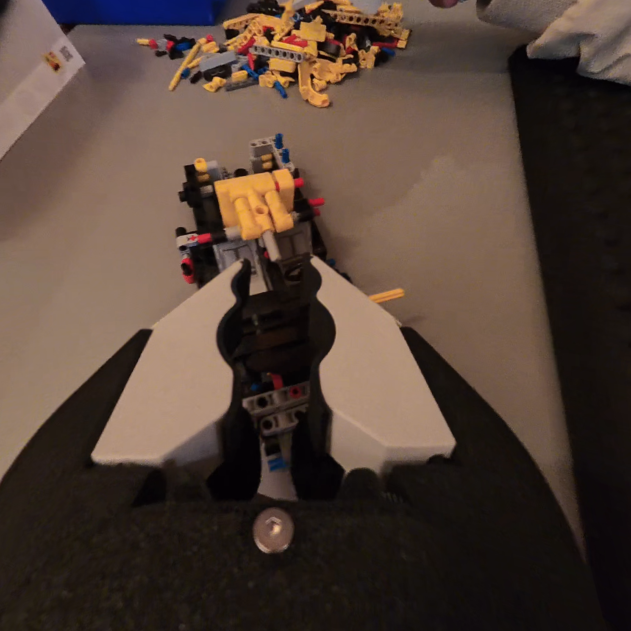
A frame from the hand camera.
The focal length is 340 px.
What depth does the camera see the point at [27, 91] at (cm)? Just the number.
28.1

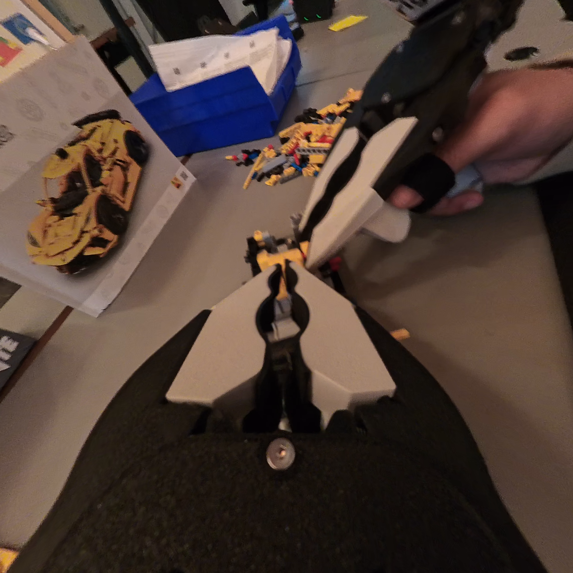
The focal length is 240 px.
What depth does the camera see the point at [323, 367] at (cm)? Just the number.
7.2

